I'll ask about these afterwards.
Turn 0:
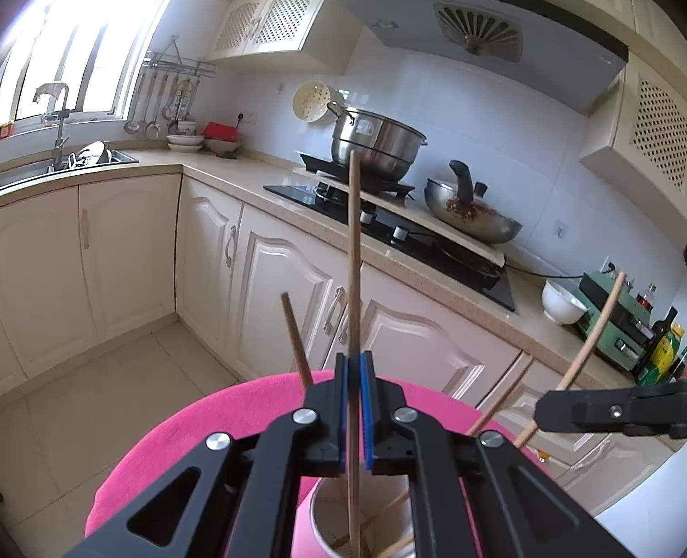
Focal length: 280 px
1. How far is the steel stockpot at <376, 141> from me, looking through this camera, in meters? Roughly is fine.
Depth: 0.72 meters.
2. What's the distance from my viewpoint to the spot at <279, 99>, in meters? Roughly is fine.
1.24 meters or so.
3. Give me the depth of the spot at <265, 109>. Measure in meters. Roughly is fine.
1.30 meters from the camera.
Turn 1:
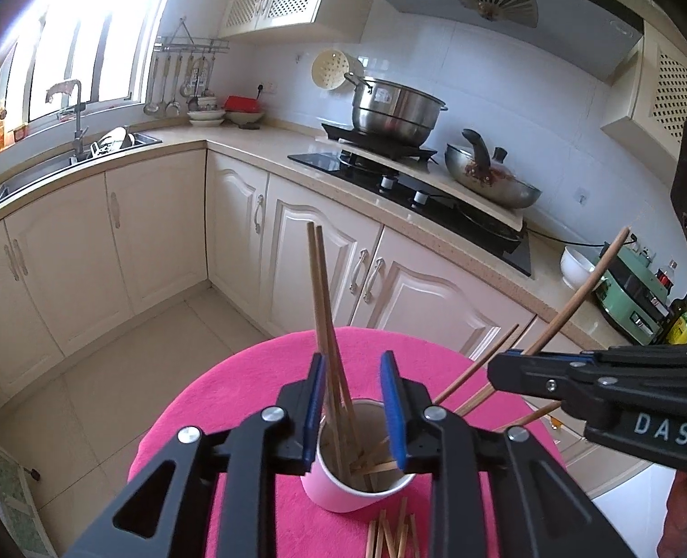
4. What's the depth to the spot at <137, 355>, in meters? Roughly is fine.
0.92 meters.
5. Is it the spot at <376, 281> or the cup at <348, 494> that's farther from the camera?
The spot at <376, 281>.
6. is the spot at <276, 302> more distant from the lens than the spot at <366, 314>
Yes.
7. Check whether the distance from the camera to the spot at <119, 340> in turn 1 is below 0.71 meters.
No.
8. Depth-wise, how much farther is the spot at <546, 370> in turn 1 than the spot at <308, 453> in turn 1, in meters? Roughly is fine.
Roughly 0.03 meters.
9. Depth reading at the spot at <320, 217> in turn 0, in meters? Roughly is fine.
Roughly 0.67 meters from the viewpoint.
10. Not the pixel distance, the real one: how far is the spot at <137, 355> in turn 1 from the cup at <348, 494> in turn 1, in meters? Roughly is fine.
Around 1.20 meters.
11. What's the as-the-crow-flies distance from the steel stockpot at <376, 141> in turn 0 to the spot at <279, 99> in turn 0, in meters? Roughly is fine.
My estimate is 0.89 meters.
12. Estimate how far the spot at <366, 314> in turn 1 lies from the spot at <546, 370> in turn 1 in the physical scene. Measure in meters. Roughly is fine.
Somewhere around 0.68 meters.
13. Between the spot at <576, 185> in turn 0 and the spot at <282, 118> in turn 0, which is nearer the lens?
The spot at <576, 185> in turn 0 is closer.
